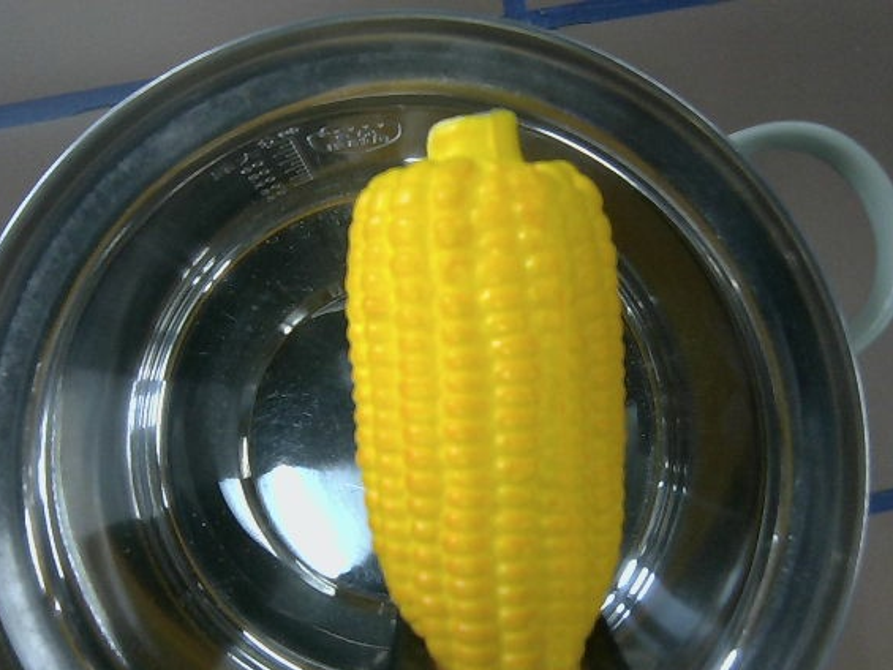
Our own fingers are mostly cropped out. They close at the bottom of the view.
Which one, up or down in the camera frame, makes the tool point straight at the yellow tapered corn cob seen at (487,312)? up
Looking at the image, does the pot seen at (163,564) sit to the right of the end effector? Yes or no? no
How far forward, along the gripper's axis, is the pot from the tips of the jaws (cm)? Roughly is fine. 9 cm
What's the depth to the yellow tapered corn cob (cm)? Roughly is fine. 12 cm
